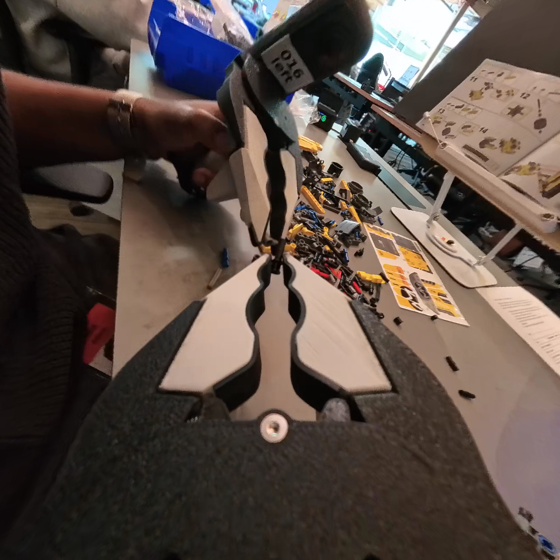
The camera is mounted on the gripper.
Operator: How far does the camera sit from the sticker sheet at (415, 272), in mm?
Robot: 375 mm
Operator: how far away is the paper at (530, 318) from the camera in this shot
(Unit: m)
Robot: 0.433 m
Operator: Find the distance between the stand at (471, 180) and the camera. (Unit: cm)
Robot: 38.2 cm
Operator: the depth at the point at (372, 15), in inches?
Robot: 163.3 in
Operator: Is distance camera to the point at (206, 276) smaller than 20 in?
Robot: yes
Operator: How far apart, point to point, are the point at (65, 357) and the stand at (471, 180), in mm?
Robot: 564 mm
